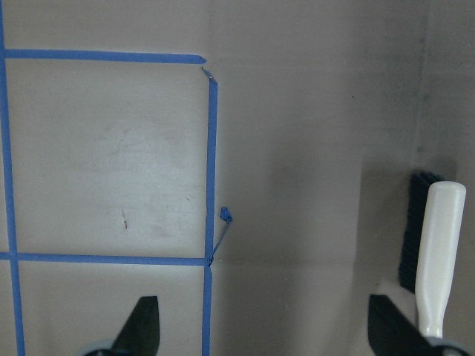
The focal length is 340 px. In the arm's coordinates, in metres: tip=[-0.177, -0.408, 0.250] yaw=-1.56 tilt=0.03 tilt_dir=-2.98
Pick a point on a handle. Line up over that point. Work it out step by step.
Handle: at (446, 198)
Spot straight below the gripper: (248, 198)
Gap right in the image ≈ 0.205 m
Gap up in the image ≈ 0.009 m
Image right, in the arm's axes = (cos(yaw), sin(yaw)) = (cos(-1.56), sin(-1.56)) = (0.011, -1.000)
Image up, in the arm's axes = (-sin(yaw), cos(yaw)) = (1.000, 0.011)
Move = gap right × image right + gap up × image up = 0.205 × (0.011, -1.000) + 0.009 × (1.000, 0.011) = (0.011, -0.205) m
Target = tip + move = (-0.177, -0.408) + (0.011, -0.205) = (-0.166, -0.613) m
Distance to move = √(0.011² + (-0.205)²) = 0.205 m
Lined up already (within 0.02 m)? 0.205 ≥ 0.02, so no
